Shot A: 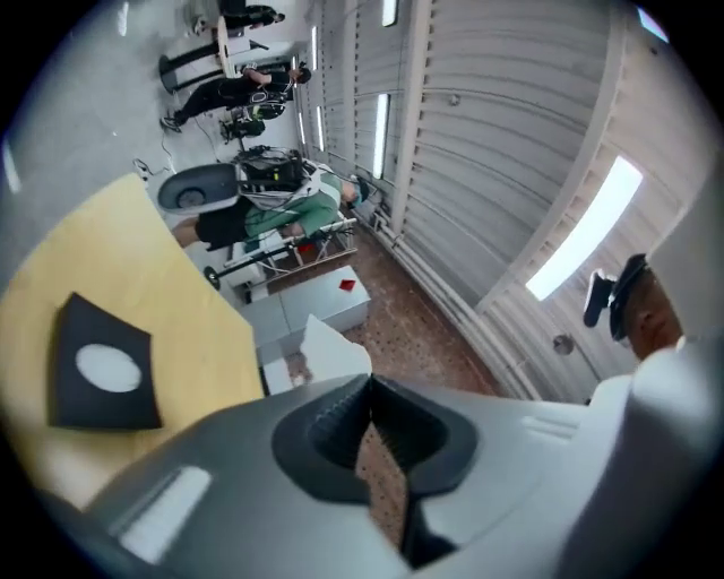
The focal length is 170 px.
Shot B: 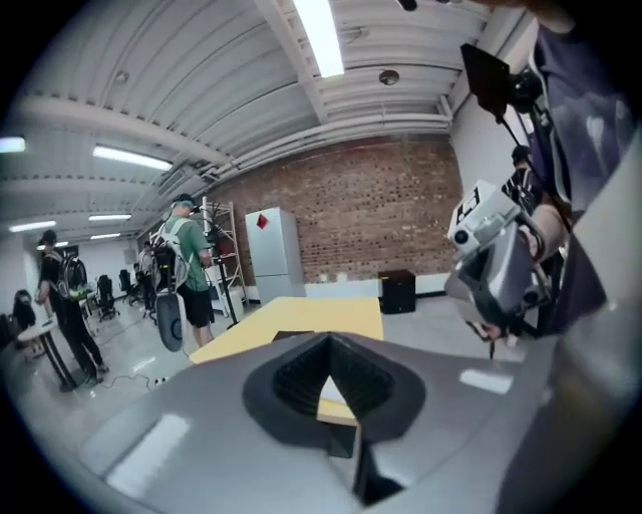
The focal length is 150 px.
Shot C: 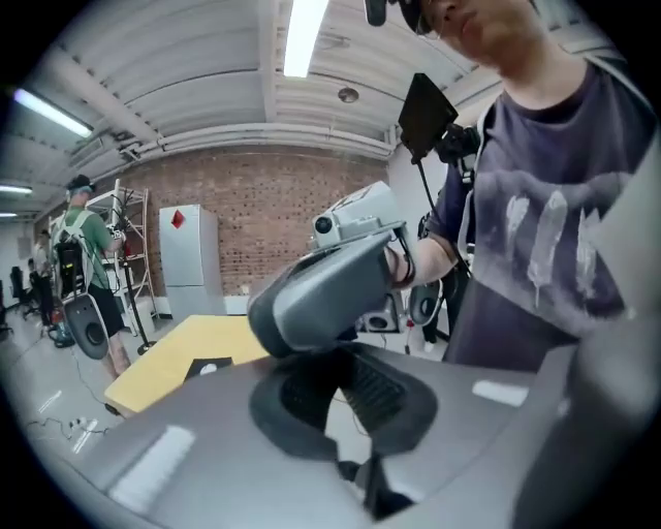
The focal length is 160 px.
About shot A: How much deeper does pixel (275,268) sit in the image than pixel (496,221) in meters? 1.04 m
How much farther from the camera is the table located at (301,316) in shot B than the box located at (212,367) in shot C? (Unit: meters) 0.37 m
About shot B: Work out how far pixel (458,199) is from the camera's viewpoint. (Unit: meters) 1.73 m
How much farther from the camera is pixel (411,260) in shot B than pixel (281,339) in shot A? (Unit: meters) 0.54 m
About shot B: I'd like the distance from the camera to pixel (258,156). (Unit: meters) 2.04 m
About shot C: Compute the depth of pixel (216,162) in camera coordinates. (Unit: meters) 1.66 m
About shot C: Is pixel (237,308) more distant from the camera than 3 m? no
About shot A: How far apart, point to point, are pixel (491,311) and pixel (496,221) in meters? 1.10 m
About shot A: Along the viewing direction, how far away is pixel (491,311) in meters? 1.87 m
